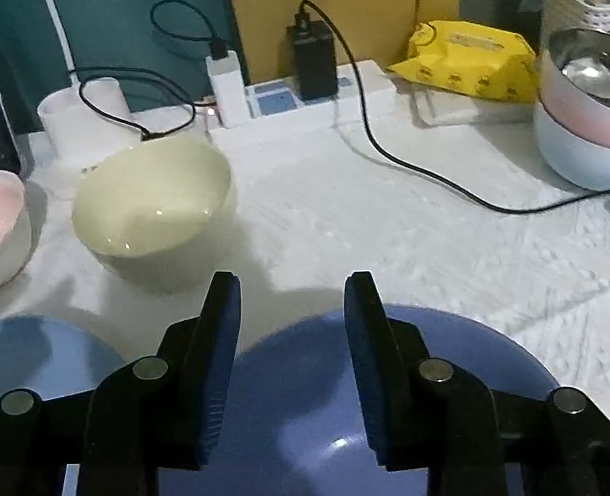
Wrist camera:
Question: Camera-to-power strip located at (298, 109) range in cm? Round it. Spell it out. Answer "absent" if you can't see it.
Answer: forty-one centimetres

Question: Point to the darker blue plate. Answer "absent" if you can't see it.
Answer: (334, 478)

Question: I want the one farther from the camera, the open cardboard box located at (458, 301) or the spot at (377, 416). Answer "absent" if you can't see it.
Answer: absent

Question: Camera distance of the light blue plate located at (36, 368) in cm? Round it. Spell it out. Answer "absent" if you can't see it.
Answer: twenty-six centimetres

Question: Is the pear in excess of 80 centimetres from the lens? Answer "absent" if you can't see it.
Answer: absent

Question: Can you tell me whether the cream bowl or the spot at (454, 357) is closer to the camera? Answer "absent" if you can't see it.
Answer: the spot at (454, 357)

